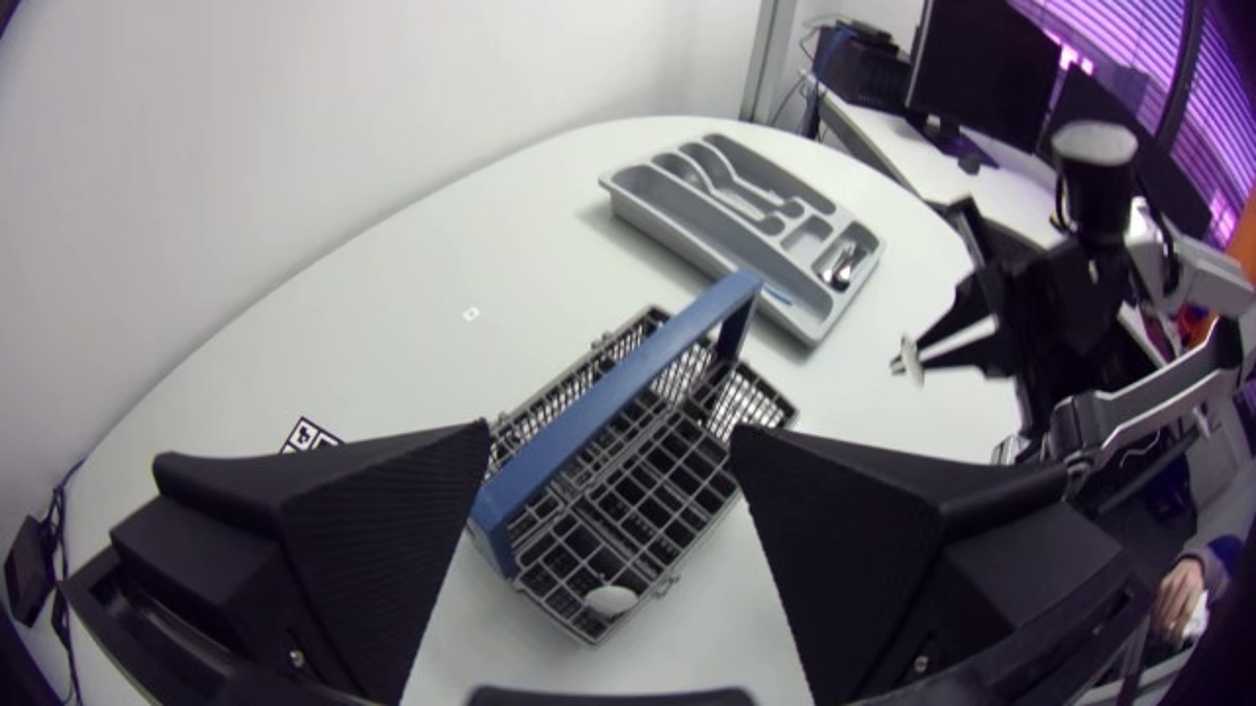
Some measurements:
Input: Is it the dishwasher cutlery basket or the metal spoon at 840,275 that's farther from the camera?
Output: The metal spoon
